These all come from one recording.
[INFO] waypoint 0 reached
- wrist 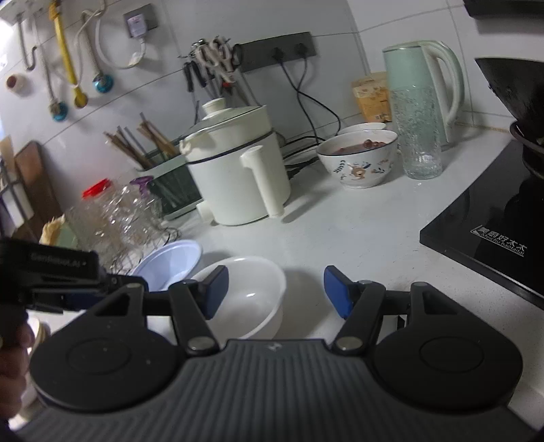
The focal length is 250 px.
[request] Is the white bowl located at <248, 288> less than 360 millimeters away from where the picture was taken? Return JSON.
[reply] {"estimate": true}
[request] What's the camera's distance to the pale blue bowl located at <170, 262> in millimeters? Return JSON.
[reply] {"estimate_mm": 352}
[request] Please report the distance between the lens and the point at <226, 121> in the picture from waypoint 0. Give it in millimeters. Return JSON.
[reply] {"estimate_mm": 355}
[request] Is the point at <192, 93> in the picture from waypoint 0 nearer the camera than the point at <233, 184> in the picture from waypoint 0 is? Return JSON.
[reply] {"estimate": false}
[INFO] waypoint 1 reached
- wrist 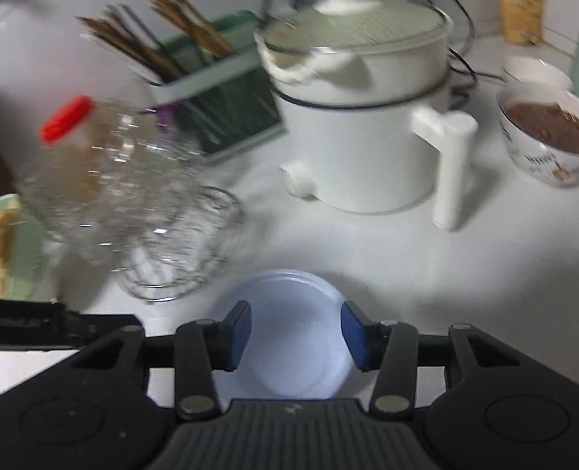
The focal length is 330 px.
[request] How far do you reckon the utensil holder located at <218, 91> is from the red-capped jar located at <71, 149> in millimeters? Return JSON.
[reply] {"estimate_mm": 204}
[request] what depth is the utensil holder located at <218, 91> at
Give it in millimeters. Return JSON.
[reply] {"estimate_mm": 384}
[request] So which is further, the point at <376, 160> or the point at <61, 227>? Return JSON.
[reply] {"estimate": "point at <61, 227>"}
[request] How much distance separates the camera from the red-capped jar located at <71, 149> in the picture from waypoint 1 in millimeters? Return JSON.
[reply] {"estimate_mm": 337}
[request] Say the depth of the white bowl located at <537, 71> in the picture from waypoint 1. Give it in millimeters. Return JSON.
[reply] {"estimate_mm": 338}
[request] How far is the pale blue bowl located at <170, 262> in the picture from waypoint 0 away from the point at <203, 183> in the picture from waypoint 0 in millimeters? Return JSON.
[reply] {"estimate_mm": 143}
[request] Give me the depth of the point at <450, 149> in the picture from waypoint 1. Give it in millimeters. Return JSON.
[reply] {"estimate_mm": 211}
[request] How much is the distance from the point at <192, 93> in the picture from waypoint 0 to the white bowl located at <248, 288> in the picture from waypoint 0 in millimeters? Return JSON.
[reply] {"estimate_mm": 559}
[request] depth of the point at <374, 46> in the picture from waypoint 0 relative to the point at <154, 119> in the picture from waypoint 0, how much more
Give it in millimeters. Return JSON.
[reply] {"estimate_mm": 124}
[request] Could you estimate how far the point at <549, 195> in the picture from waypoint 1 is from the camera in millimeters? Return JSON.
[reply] {"estimate_mm": 284}
